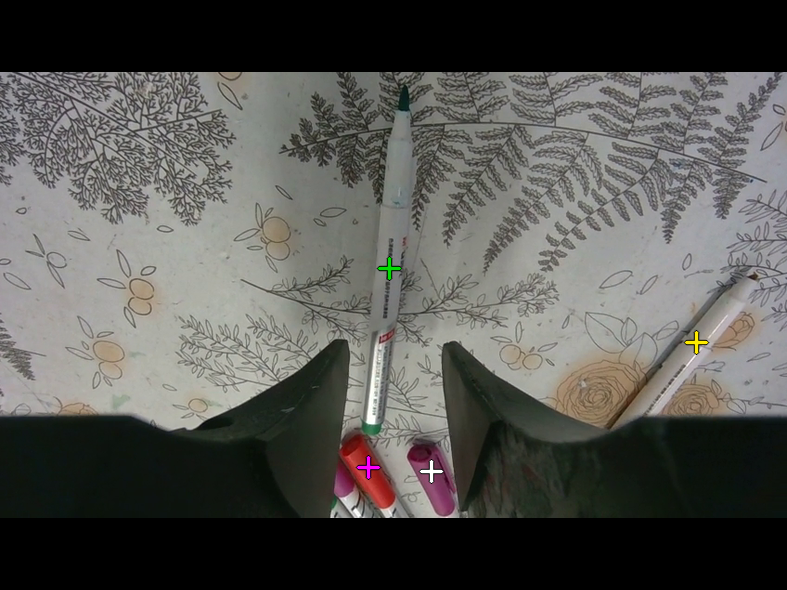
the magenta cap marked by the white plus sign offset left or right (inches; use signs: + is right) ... 0.6
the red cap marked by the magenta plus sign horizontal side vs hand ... left
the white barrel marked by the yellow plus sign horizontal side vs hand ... right
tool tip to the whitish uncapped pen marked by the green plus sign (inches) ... 1.2
